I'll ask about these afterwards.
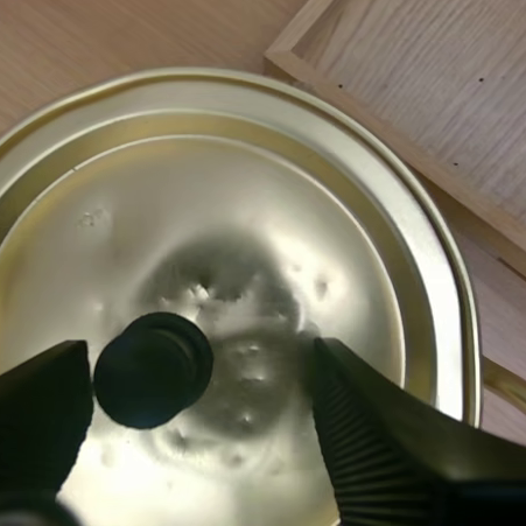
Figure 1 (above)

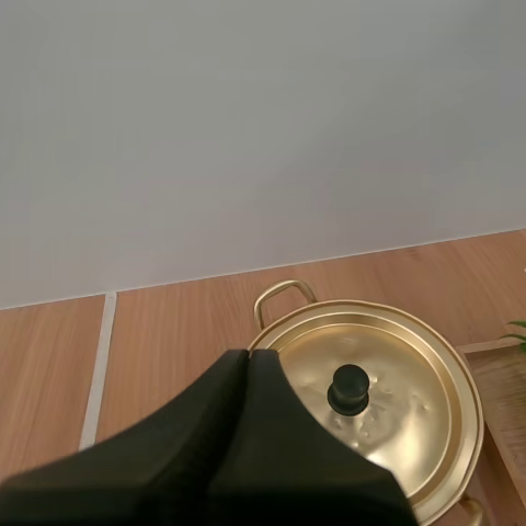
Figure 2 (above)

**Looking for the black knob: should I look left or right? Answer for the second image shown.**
Right

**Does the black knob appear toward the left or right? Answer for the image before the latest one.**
Left

